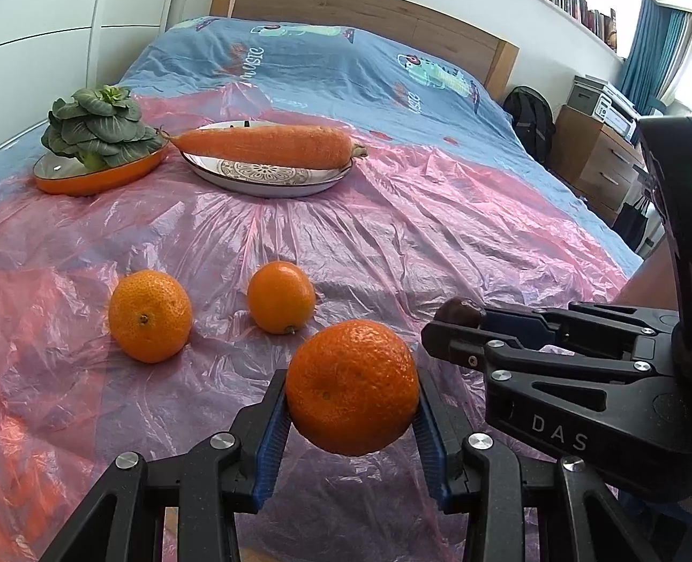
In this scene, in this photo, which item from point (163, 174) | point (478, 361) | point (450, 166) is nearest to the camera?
point (478, 361)

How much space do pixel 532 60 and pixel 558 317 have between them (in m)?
1.929

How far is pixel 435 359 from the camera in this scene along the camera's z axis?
0.177 meters

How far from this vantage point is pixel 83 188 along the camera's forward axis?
21.9 cm

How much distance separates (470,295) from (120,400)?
0.725ft

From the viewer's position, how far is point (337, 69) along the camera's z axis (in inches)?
32.95

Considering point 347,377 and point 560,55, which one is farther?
point 560,55

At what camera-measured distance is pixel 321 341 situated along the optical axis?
9.9cm

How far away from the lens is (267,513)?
0.331 feet

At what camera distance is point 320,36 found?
859 millimetres

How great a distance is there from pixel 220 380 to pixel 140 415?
0.141 ft

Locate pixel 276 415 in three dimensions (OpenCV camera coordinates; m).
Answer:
(-0.020, 0.039, 0.088)

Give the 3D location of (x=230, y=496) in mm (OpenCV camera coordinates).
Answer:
(-26, 49, 59)

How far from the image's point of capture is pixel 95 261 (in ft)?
0.532

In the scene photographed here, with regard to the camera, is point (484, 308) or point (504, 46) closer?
point (484, 308)

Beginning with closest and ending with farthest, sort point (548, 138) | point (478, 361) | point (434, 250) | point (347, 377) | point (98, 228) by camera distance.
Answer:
1. point (347, 377)
2. point (478, 361)
3. point (98, 228)
4. point (434, 250)
5. point (548, 138)

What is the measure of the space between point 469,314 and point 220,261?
0.150 metres

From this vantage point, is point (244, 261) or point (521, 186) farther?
point (521, 186)

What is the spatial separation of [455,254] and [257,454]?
8.78 inches

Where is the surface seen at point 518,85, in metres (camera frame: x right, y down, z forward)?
(0.945, -1.090, 1.400)

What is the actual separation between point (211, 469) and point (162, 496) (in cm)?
1.7

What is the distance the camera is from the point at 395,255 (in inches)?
9.44

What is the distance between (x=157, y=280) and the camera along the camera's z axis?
0.452 feet
